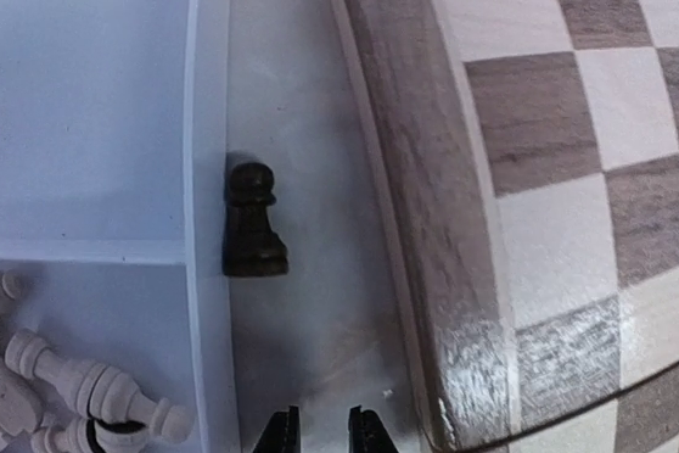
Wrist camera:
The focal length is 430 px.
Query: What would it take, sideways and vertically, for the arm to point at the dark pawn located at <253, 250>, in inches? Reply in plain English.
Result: 0.7 inches left and 1.3 inches up.
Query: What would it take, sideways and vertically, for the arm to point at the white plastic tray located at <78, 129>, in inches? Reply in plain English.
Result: 2.7 inches left and 2.4 inches up.
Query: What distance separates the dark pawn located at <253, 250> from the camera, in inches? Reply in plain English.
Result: Approximately 4.1 inches.
